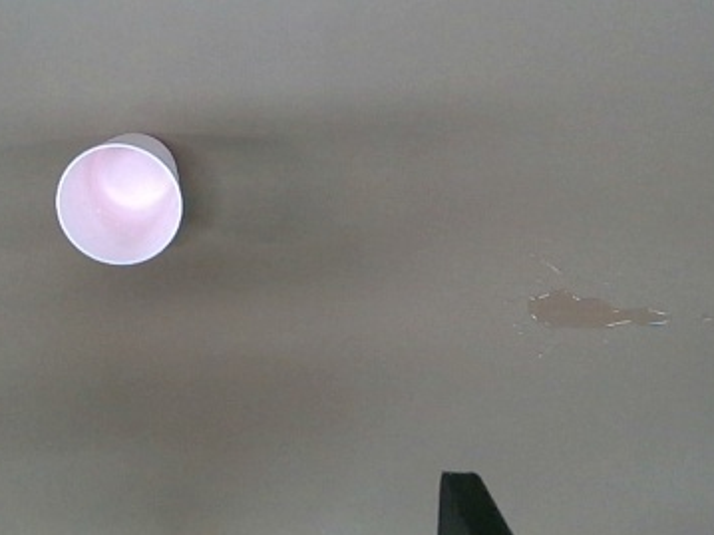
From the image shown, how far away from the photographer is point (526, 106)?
0.55 m

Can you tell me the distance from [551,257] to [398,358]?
0.14 metres

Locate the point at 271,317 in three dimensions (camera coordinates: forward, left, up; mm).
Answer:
(585, 66, -37)

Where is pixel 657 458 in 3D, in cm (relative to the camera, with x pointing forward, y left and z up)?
(68.3, -24.5, -15.6)

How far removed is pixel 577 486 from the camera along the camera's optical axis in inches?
26.87

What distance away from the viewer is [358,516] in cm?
66.3

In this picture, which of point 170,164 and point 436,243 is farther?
point 436,243

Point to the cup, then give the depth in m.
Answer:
(122, 203), 0.528 m

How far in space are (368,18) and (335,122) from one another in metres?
0.07

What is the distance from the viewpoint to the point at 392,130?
0.55 m

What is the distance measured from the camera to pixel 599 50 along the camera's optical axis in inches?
21.51

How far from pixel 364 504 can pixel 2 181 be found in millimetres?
387

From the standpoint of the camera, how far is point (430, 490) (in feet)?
2.18

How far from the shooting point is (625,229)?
0.60 meters

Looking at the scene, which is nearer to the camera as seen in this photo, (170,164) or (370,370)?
(170,164)

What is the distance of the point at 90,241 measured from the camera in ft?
1.53

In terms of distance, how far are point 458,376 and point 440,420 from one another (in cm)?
4.1

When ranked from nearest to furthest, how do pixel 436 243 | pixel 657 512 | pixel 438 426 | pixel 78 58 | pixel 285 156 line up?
pixel 78 58 < pixel 285 156 < pixel 436 243 < pixel 438 426 < pixel 657 512
